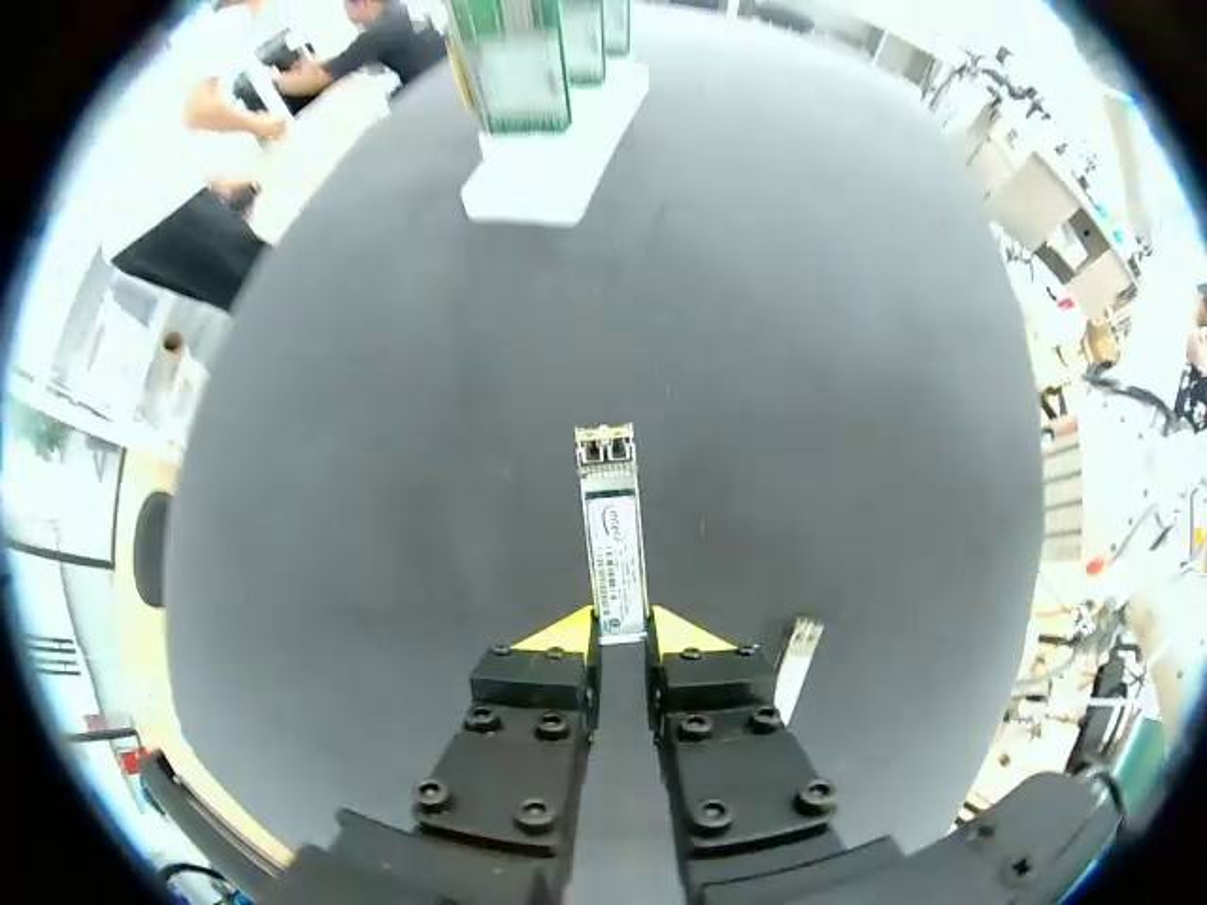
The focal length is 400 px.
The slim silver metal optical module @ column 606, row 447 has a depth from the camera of 10.1 centimeters.
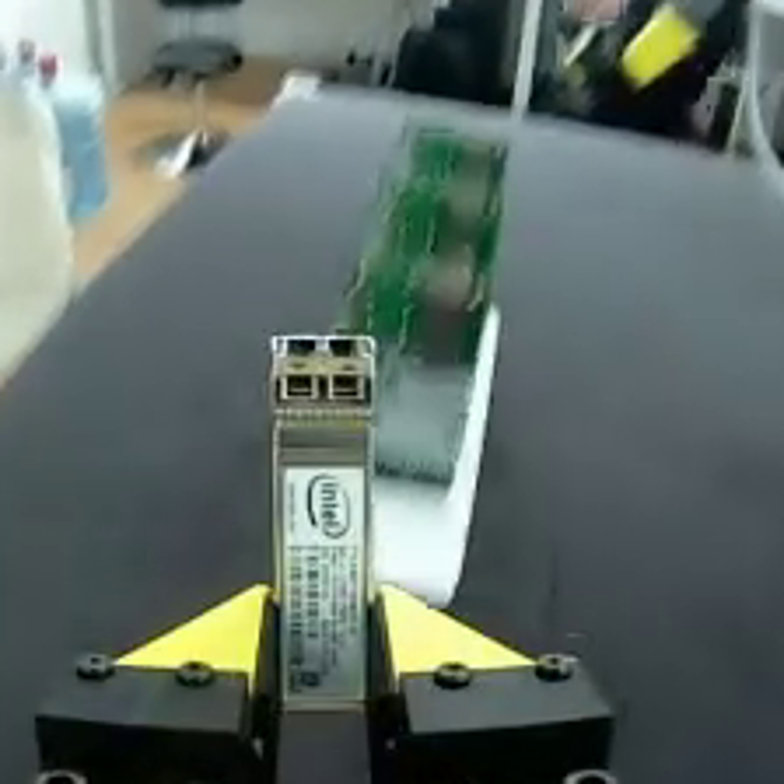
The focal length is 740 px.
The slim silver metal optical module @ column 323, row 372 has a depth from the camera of 11.2 centimeters.
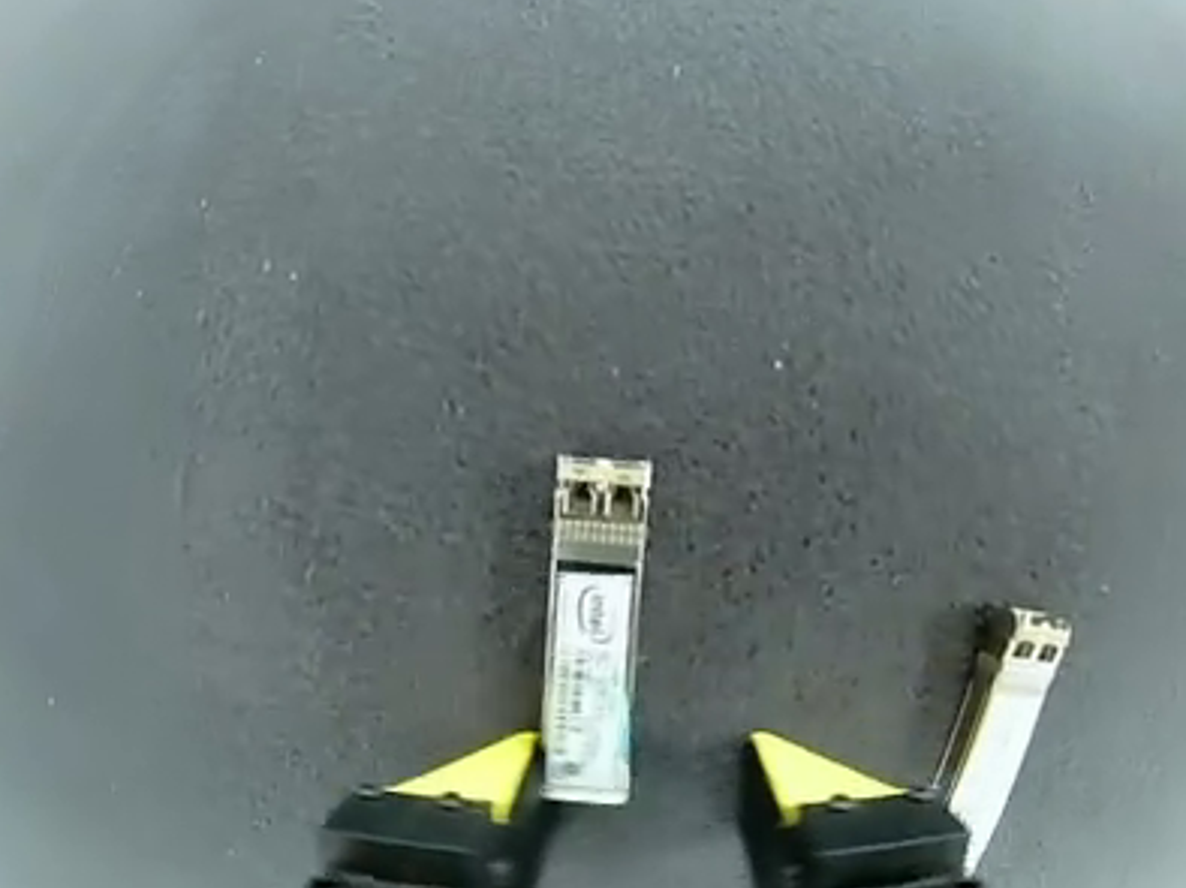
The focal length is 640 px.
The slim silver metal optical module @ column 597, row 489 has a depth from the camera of 9.5 centimeters.
